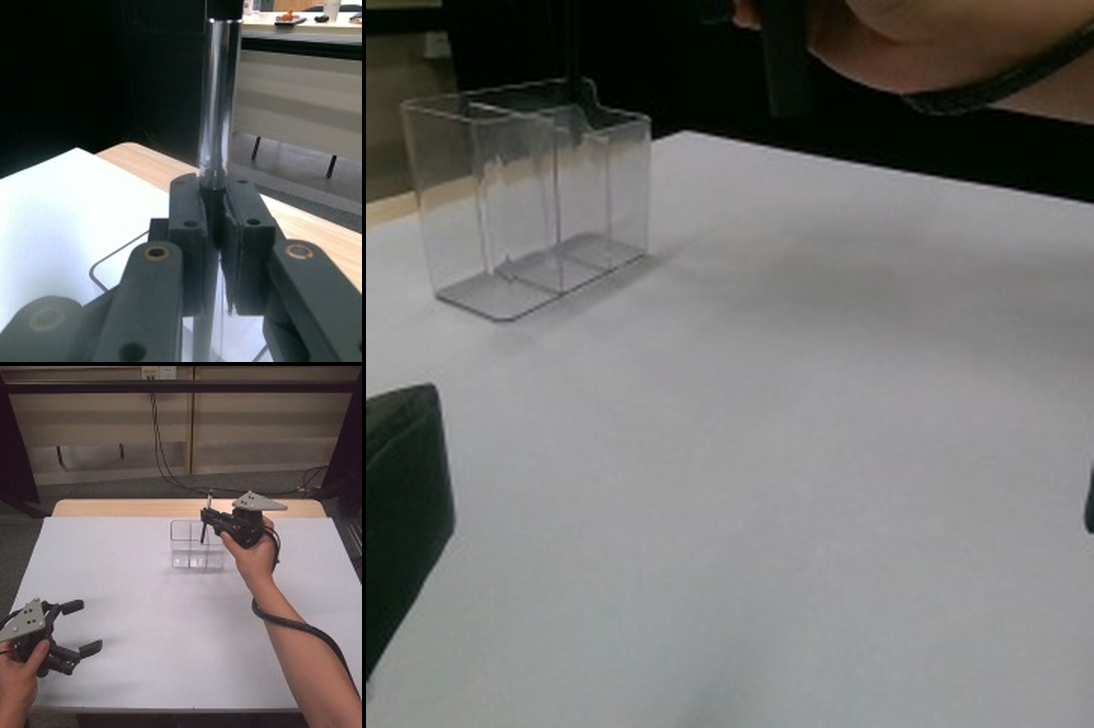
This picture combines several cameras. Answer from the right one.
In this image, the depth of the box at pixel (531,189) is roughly 31.5 cm.
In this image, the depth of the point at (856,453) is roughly 26.8 cm.
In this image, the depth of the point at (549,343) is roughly 31.8 cm.
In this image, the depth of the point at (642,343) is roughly 32.6 cm.
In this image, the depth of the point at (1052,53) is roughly 29.8 cm.
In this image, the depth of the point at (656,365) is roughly 31.0 cm.
